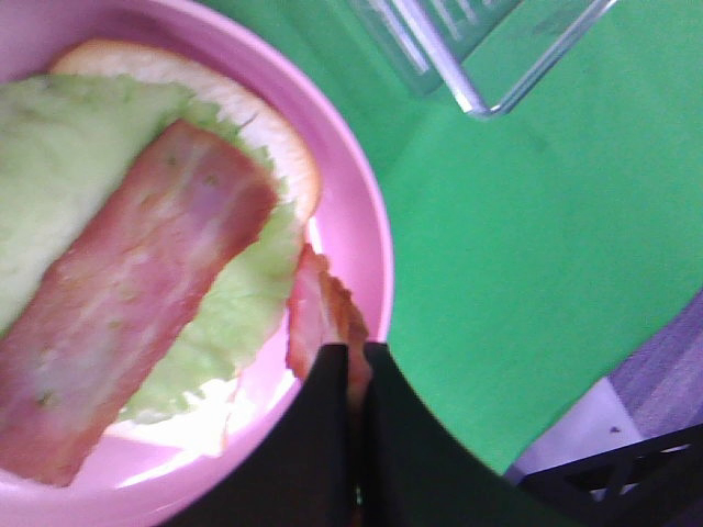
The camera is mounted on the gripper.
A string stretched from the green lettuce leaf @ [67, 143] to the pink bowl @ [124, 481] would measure thirteen centimetres.
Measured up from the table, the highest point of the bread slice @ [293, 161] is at three centimetres.
